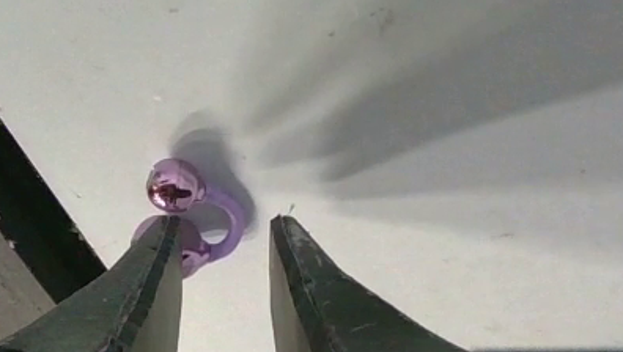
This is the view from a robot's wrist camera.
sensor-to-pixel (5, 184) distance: 18 centimeters
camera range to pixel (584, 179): 14 centimeters
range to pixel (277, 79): 14 centimeters
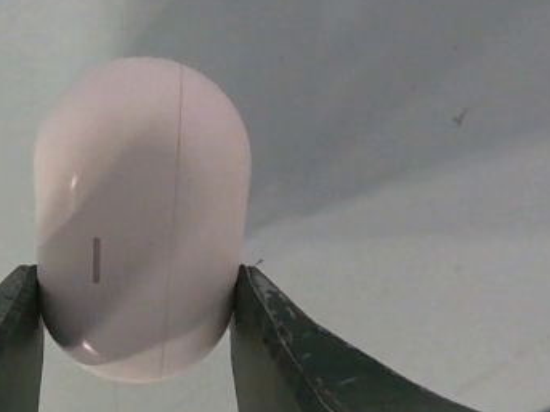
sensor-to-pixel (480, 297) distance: 18 centimeters
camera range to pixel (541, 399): 20 centimeters
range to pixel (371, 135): 16 centimeters
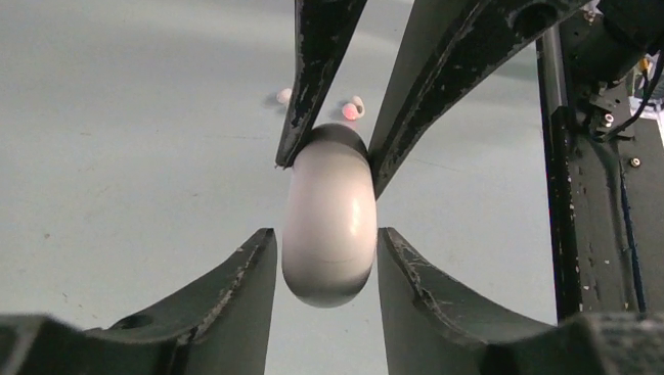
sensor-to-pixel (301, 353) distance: 36 centimeters
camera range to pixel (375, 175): 14 centimeters
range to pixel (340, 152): 13 centimeters
